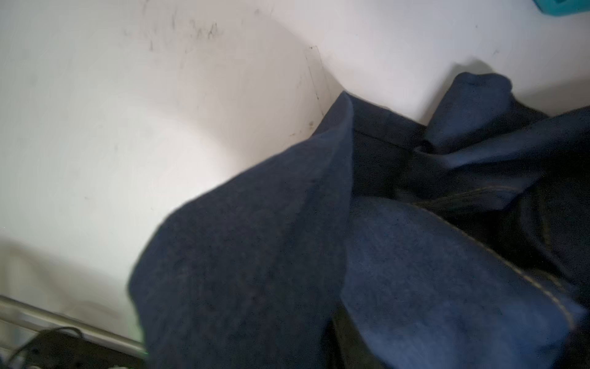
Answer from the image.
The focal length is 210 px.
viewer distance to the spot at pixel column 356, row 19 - 173 millimetres
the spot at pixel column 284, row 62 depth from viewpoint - 177 millimetres
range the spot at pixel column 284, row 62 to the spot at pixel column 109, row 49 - 143 millimetres
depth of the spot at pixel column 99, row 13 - 164 millimetres
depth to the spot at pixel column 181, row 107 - 179 millimetres
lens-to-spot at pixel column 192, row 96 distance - 178 millimetres
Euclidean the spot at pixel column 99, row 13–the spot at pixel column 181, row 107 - 88 millimetres
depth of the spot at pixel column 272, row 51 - 175 millimetres
